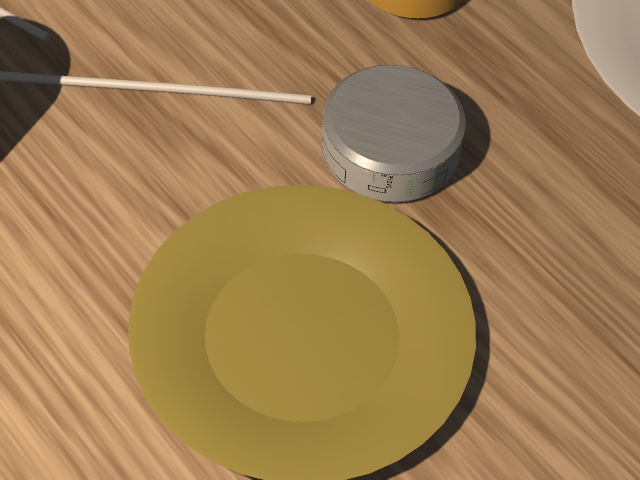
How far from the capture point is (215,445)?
2.185 feet

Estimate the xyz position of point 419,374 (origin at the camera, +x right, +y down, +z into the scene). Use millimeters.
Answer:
(53, 72, 699)

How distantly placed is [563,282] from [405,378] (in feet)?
0.384

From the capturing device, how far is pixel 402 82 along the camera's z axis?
2.575 feet

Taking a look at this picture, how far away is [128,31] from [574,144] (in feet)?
0.971

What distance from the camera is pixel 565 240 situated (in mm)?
765

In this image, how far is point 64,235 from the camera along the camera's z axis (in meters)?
0.755

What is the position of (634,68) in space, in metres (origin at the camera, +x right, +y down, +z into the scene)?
(0.200, -0.109, 0.829)

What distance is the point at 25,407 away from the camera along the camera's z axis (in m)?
0.691

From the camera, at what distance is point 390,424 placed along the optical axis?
2.229 feet

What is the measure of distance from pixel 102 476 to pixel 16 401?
0.214 feet

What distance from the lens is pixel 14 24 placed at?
2.774 feet

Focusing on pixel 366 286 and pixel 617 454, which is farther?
pixel 366 286

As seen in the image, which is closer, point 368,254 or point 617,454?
point 617,454

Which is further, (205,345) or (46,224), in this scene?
(46,224)

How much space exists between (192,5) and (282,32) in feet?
0.211

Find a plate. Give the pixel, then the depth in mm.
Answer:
(302,334), 718 mm

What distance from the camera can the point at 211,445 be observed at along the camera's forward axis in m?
0.666
